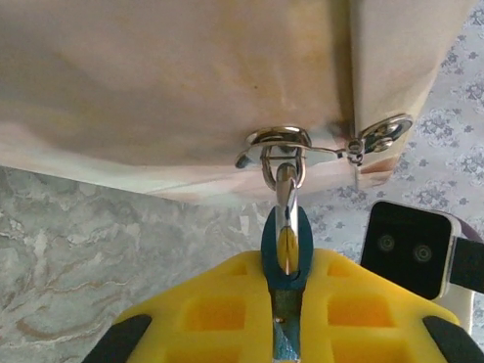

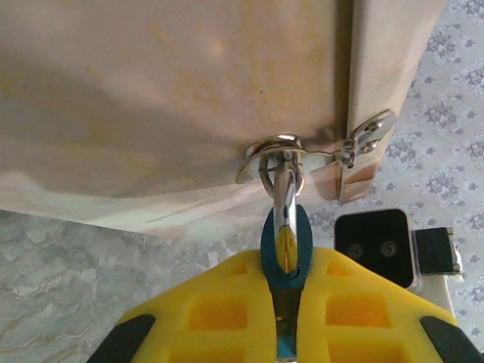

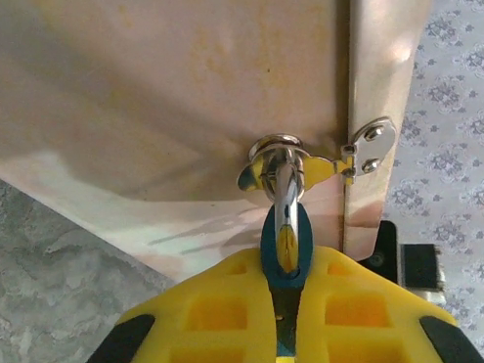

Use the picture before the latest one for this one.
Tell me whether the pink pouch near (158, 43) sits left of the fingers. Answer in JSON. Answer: {"value": true}
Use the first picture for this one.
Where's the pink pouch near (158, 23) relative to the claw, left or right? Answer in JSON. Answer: {"value": "left"}
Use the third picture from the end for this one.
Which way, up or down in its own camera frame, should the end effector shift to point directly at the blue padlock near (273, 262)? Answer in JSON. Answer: {"value": "up"}
